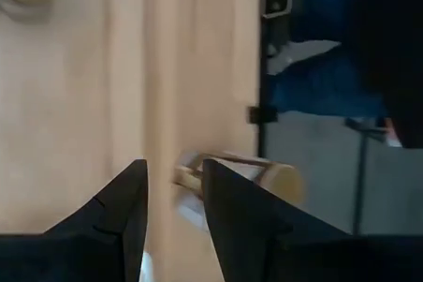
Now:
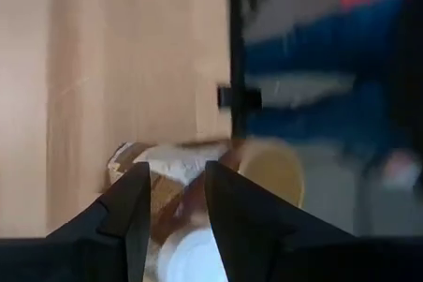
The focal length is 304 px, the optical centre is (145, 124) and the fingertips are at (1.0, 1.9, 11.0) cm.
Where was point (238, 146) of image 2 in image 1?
[264, 169]
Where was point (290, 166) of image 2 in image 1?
[293, 179]
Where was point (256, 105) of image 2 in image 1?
[274, 120]
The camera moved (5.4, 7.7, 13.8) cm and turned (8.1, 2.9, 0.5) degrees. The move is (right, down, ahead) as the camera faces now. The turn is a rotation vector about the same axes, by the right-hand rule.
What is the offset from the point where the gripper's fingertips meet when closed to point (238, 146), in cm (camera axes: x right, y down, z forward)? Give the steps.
Same point in image 1: (264, 169)
Lens distortion: small
Without the rotation = (264, 169) rotated by (-8.1, -2.9, -0.5) degrees = (251, 212)
Shift in y = 212 − 146 = 66 px
Pixels from centre = 212 − 124 = 88 px
Depth = (focal length × move down − pixels from centre × move ahead) / shift = (304 × 7.7 − 88 × 13.8) / 66 = (2340.8 − 1214.4) / 66 = 1126.4 / 66 = 17.1 cm
Right of the camera = (x − centre x) × depth / focal length = (238 − 145) × 17.1 / 304 = 5.2 cm
Down from the camera = (y − centre y) × depth / focal length = (146 − 124) × 17.1 / 304 = 1.2 cm
Offset = (right, down, depth) − fingertips = (5.2, 1.2, 17.1) − (1.0, 1.9, 11.0) = (4.2, -0.7, 6.1) cm
Between the fingers? no
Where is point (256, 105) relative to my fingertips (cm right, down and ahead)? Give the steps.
Same point in image 1: (274, 120)
Lens distortion: small
Without the rotation = (274, 120) rotated by (-8.1, -2.9, -0.5) degrees = (257, 162)
Shift in y = 162 − 105 = 57 px
Pixels from centre = 162 − 124 = 38 px
Depth = (focal length × move down − pixels from centre × move ahead) / shift = (304 × 7.7 − 38 × 13.8) / 57 = (2340.8 − 524.4) / 57 = 1816.4 / 57 = 31.9 cm
Right of the camera = (x − centre x) × depth / focal length = (256 − 145) × 31.9 / 304 = 11.6 cm
Down from the camera = (y − centre y) × depth / focal length = (105 − 124) × 31.9 / 304 = -2.0 cm
Offset = (right, down, depth) − fingertips = (11.6, -2.0, 31.9) − (1.0, 1.9, 11.0) = (10.6, -3.9, 20.9) cm
Between the fingers? no
